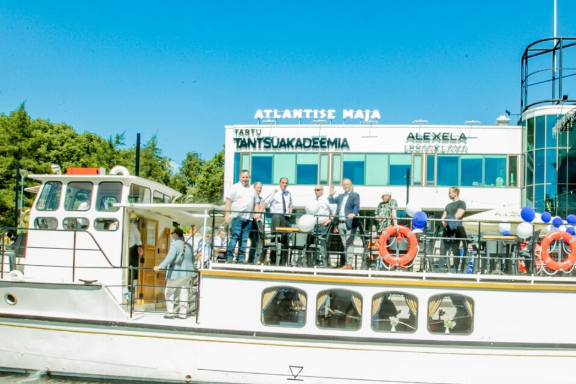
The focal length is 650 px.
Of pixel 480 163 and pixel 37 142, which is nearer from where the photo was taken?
pixel 480 163

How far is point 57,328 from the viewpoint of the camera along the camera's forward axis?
12.1m

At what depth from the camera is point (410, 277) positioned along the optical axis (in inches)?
448

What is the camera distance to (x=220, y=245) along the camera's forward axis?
45.0ft

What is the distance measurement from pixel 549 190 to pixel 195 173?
4333 centimetres

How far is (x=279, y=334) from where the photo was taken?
11291mm

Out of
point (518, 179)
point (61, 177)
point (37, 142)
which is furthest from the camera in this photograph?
point (37, 142)

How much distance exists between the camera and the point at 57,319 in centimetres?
1204

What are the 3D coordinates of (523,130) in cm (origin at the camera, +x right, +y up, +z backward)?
(1242, 323, -3376)

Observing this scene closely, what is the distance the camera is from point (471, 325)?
11047 mm

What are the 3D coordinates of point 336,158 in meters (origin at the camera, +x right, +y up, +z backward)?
(2.65, 1.69, -34.87)

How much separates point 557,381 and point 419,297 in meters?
2.86

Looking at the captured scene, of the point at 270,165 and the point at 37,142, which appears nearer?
the point at 270,165

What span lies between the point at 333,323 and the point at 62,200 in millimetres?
5859

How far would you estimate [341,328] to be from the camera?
1132 centimetres

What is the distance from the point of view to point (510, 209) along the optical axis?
1695cm

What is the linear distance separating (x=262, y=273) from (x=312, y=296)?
0.96 m

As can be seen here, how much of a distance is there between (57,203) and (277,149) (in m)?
22.7

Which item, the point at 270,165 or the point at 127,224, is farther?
the point at 270,165

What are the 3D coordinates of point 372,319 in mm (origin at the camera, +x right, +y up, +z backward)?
(1483, -2236, -11200)

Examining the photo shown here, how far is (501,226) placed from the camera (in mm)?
19632

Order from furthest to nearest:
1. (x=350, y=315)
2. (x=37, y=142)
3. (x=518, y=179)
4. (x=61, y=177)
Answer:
(x=37, y=142) > (x=518, y=179) > (x=61, y=177) > (x=350, y=315)

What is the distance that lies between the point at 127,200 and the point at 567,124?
25855mm
